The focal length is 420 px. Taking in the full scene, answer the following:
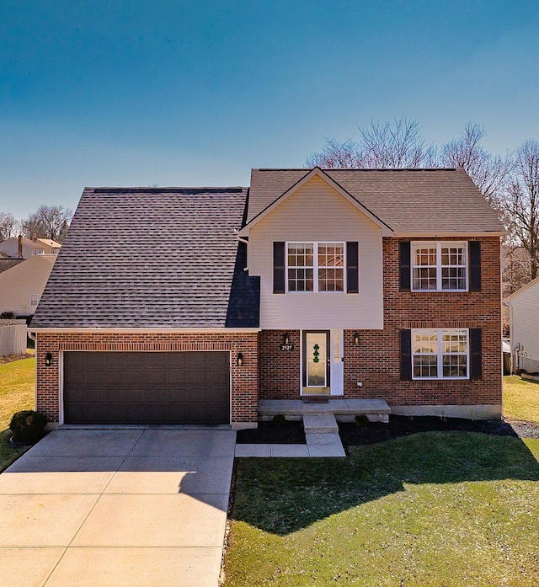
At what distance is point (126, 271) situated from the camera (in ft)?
42.2

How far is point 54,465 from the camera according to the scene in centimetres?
925

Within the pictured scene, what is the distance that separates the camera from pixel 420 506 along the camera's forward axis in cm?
747

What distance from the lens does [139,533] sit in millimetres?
6734

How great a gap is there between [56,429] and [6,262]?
33.0m

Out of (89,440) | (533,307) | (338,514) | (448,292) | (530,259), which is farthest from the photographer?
(530,259)

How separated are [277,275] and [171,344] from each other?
3.58 m

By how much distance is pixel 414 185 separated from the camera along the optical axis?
14.8m

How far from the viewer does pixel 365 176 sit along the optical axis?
50.8 ft

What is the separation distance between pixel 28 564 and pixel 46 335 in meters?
6.73

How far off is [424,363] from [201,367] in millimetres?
6758

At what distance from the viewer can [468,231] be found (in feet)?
41.2

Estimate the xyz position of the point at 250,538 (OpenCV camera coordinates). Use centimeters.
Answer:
(-30, 382, 656)

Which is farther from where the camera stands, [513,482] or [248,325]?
[248,325]

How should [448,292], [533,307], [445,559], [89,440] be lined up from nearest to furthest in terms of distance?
[445,559]
[89,440]
[448,292]
[533,307]

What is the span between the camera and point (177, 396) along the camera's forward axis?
11.7m

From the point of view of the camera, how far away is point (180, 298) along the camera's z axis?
12102 millimetres

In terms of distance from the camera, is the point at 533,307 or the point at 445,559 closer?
the point at 445,559

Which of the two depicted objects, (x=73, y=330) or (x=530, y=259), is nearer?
(x=73, y=330)

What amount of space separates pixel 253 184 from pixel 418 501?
11244mm

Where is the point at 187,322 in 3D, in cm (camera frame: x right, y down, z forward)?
(-224, 80, 1146)

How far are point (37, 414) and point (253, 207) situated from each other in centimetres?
852

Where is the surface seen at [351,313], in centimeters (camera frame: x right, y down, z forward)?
(240, 59, 1230)
